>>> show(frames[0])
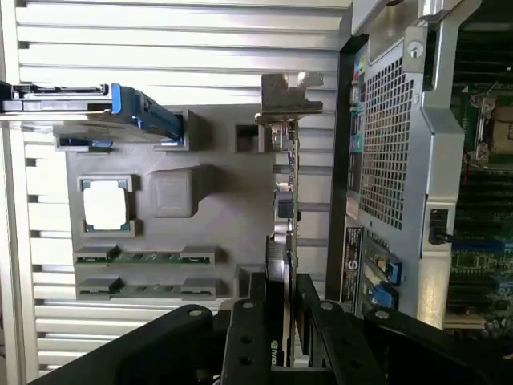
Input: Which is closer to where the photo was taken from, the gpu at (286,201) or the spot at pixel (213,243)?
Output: the gpu at (286,201)
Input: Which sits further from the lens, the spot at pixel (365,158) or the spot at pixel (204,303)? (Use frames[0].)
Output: the spot at pixel (204,303)
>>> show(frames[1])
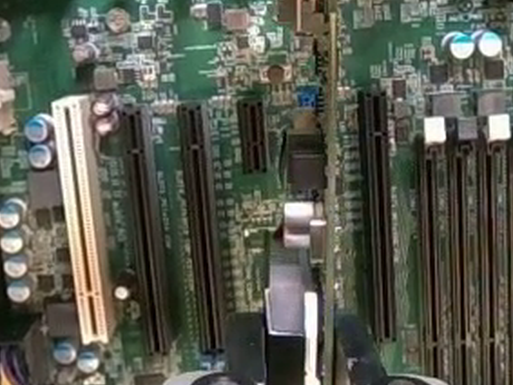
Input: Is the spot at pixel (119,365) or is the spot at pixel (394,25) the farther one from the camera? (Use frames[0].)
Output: the spot at pixel (394,25)
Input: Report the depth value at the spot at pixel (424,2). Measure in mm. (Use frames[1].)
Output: 236 millimeters
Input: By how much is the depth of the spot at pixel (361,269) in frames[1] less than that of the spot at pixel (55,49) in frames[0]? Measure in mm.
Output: 69 millimeters
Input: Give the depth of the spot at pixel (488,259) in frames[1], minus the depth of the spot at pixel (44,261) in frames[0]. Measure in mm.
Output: -98 millimeters
